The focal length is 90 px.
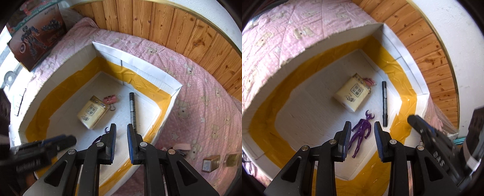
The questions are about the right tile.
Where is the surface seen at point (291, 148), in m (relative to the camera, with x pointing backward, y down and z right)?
(-0.126, 0.095, -0.138)

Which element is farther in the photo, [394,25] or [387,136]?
[394,25]

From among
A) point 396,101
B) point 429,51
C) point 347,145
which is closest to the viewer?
point 347,145

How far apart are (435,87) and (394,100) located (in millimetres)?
418

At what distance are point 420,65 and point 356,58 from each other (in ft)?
1.35

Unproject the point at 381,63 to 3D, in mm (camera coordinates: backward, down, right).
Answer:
(-243, -103, 54)

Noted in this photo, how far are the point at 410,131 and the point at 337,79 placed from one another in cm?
20.2

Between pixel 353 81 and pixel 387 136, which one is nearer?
pixel 387 136

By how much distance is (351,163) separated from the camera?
18.8 cm

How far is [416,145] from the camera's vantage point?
0.14 meters

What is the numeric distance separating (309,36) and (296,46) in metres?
0.05

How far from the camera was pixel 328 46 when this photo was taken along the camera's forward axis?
101mm

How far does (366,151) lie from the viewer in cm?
21.5

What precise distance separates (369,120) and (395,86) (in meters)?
0.13

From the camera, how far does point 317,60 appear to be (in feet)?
0.37

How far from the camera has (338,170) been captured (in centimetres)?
16.8

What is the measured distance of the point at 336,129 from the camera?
0.19 m

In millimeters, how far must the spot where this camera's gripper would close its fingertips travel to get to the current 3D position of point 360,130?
86

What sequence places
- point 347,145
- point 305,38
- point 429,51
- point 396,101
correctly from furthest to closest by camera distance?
1. point 429,51
2. point 396,101
3. point 305,38
4. point 347,145

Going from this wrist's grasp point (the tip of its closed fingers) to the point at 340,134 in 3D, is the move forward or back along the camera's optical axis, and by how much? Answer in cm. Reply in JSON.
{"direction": "back", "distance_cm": 4.1}

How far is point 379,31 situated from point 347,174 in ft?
1.17

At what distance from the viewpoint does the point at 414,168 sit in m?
0.05

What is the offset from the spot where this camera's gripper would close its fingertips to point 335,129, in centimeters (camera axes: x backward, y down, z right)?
(-5.6, 2.9, -5.5)

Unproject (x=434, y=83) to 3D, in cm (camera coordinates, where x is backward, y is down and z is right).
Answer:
(-45.1, -10.4, 46.1)

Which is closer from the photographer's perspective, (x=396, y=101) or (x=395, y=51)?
(x=395, y=51)

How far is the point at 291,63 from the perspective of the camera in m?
0.06

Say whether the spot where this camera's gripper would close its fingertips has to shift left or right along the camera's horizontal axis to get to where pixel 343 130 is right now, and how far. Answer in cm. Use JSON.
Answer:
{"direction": "left", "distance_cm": 1.9}
